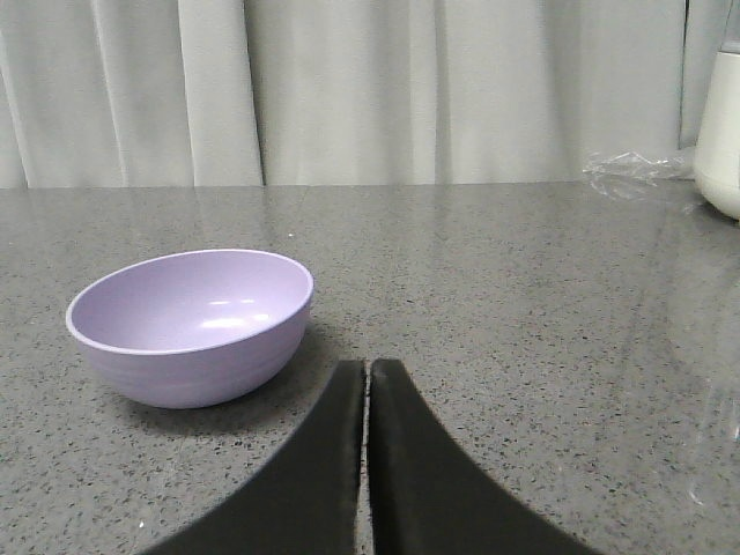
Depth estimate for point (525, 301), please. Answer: 44.0 cm
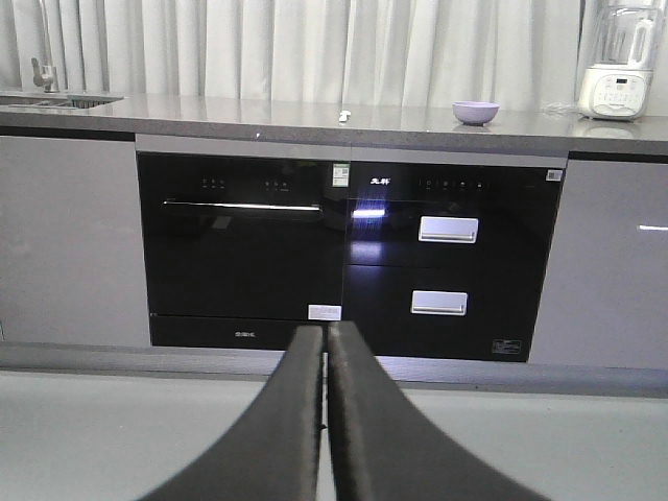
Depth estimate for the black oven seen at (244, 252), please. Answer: 151.4 cm
